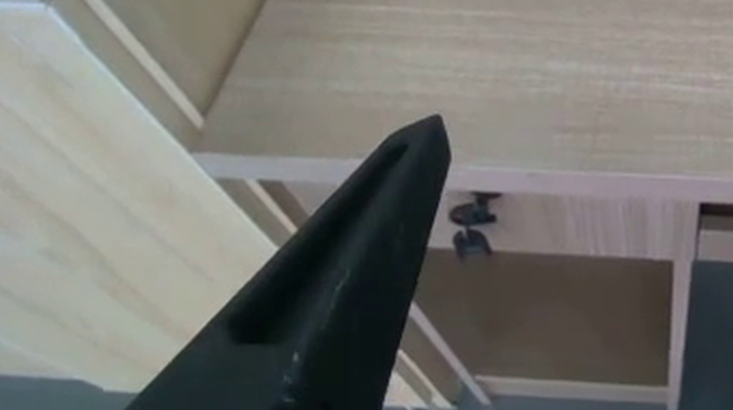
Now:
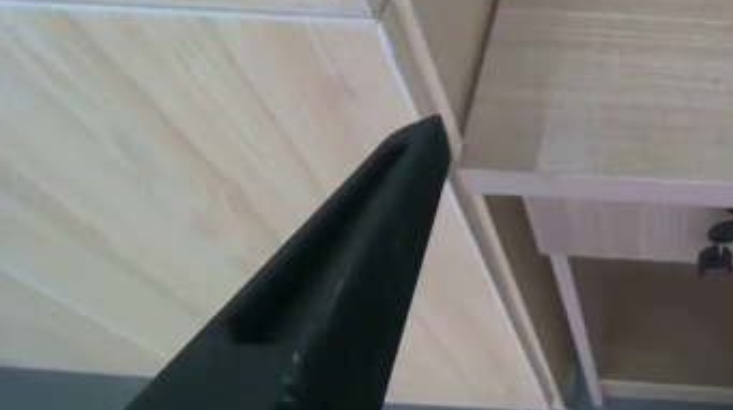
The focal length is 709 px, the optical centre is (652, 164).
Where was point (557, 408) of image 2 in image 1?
[442, 406]
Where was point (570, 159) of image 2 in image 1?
[300, 143]
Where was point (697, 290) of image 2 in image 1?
[581, 287]
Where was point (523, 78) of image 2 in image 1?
[273, 67]
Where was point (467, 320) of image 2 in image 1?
hidden
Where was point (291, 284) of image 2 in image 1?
on the gripper
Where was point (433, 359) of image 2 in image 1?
hidden
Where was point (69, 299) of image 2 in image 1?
out of view
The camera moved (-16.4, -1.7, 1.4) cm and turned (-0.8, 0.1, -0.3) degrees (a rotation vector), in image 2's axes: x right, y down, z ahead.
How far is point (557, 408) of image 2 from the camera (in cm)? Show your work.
Match in image 1: (442, 406)
Lens distortion: small
Corrected for the turn = (442, 406) rotated by (0.8, -0.1, 0.3) degrees = (440, 394)
Disparity in x = 440 − 557 = -117 px
Pixels from centre = 440 − 652 = -212 px
Depth = (focal length × move right − pixels from centre × move ahead) / disparity = (709 × (-16.4) − (-212) × 1.4) / (-117) = (-11627.6 − (-296.8)) / (-117) = -11330.8 / (-117) = 96.8 cm
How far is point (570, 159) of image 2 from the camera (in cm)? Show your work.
Match in image 1: (300, 143)
Lens distortion: small
Corrected for the turn = (300, 143) rotated by (0.8, -0.1, 0.3) degrees = (298, 131)
Disparity in x = 298 − 570 = -272 px
Pixels from centre = 298 − 652 = -354 px
Depth = (focal length × move right − pixels from centre × move ahead) / disparity = (709 × (-16.4) − (-354) × 1.4) / (-272) = (-11627.6 − (-495.6)) / (-272) = -11132 / (-272) = 40.9 cm
